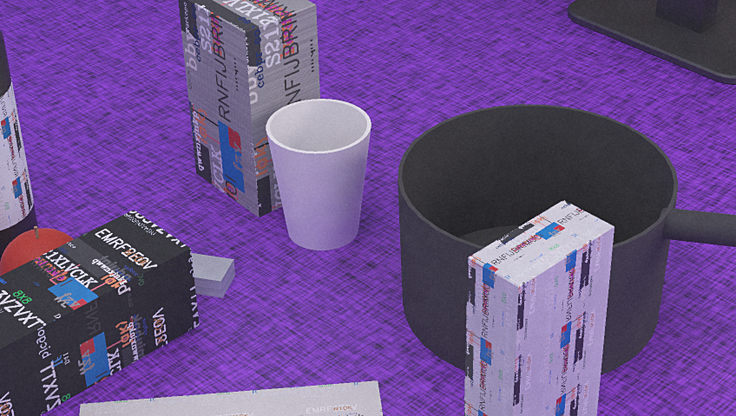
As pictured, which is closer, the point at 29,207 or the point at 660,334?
the point at 660,334

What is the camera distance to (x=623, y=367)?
1044mm

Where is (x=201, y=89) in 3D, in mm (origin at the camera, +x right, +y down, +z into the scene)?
(-137, -97, 1198)

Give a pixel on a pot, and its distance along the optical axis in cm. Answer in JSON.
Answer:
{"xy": [520, 180], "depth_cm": 116.2}

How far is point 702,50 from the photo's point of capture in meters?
1.410

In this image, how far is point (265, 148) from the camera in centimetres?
117.8

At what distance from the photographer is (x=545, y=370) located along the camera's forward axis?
87.8cm

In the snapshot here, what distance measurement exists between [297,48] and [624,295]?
0.334 meters

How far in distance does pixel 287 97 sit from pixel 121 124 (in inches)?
9.17

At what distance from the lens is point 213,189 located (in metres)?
1.245

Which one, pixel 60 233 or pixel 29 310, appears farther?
pixel 60 233

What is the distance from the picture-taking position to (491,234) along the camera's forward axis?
3.858 feet

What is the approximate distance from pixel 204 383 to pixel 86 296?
10.6 cm

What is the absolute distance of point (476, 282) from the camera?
846mm

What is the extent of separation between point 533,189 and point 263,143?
220mm

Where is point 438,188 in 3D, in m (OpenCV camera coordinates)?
(0.055, -0.015, 1.133)

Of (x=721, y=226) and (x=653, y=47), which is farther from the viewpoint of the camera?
(x=653, y=47)

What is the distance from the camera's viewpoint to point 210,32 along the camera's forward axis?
1.150 m
